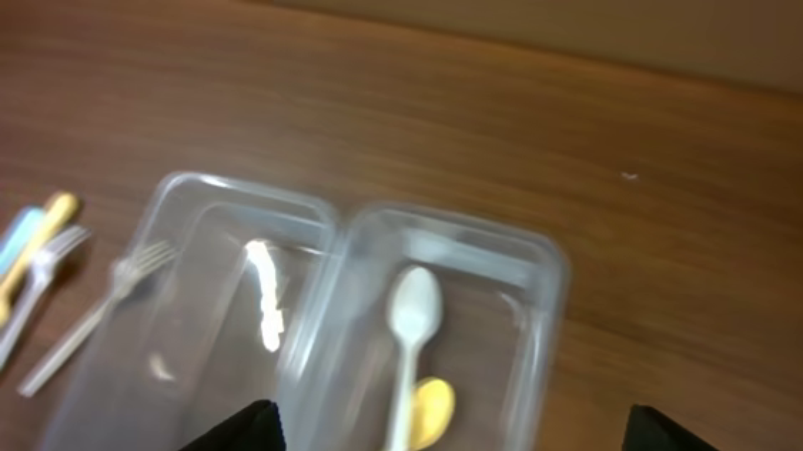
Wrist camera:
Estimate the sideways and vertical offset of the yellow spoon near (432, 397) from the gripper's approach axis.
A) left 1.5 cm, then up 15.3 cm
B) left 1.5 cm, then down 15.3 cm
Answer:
B)
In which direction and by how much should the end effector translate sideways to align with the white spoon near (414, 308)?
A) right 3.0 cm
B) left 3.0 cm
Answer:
B)
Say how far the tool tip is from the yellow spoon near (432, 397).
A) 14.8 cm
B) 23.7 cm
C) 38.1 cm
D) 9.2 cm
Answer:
B)
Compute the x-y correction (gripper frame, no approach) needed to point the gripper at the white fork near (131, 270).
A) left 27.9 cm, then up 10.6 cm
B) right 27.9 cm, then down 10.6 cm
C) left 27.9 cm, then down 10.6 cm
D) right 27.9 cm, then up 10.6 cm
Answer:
C)
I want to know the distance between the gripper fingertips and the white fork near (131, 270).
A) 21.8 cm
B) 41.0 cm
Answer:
B)
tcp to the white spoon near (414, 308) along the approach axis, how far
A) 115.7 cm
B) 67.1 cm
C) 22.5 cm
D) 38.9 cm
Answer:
C)
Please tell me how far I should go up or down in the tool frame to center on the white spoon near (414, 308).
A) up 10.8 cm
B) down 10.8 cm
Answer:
B)
